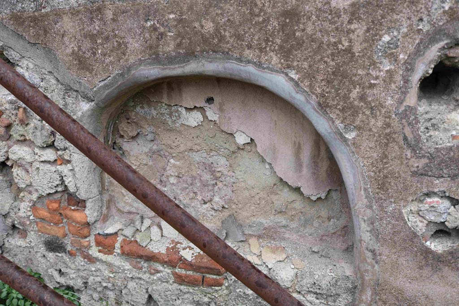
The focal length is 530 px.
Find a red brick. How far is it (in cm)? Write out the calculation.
Pixel: (149, 254)
Opposite edges: (120, 246), (179, 260)
Size in pixels = sqrt((179 - 120)^2 + (260 - 246)^2) = 61 px
Physical size ≈ 23.0 cm
Distance from the camera = focal length * physical size / size in pixels = 530 * 23.0 / 61 = 199.8 cm
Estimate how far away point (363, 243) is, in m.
1.67
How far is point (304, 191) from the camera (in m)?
1.86
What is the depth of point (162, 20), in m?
1.67
